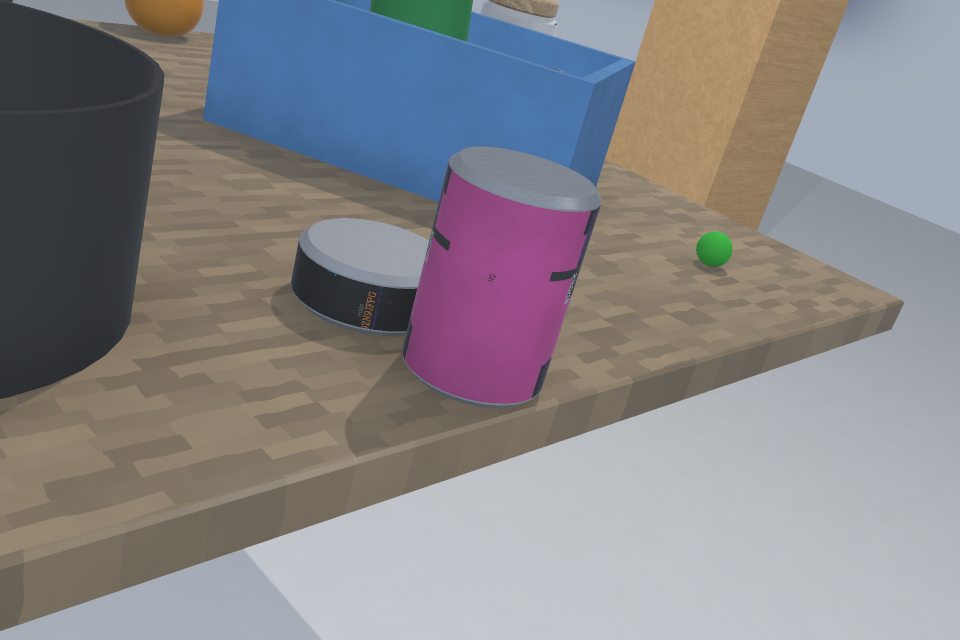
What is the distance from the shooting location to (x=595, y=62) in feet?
2.748

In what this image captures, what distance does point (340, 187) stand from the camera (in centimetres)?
69.4

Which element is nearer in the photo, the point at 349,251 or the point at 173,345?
the point at 173,345

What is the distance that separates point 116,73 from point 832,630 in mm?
1490

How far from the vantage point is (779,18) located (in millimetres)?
2894

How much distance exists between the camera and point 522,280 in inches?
16.53

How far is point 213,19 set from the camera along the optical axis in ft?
16.158

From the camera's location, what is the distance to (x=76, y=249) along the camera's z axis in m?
0.360

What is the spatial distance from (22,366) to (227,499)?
0.325 feet

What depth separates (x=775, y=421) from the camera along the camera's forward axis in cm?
223.1

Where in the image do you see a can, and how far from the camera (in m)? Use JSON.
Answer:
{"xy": [498, 275], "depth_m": 0.418}

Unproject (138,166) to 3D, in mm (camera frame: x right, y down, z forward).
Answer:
(-140, -63, 383)

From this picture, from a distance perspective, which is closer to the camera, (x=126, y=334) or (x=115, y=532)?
(x=115, y=532)

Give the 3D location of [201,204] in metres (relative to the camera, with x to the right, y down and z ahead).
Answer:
(-0.177, -0.074, 0.595)

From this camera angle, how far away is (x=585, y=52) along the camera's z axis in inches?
32.96

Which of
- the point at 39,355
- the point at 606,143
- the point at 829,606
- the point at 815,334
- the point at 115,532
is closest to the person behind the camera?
the point at 115,532

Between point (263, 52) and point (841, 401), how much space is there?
2.090m

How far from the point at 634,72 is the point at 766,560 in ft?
6.641
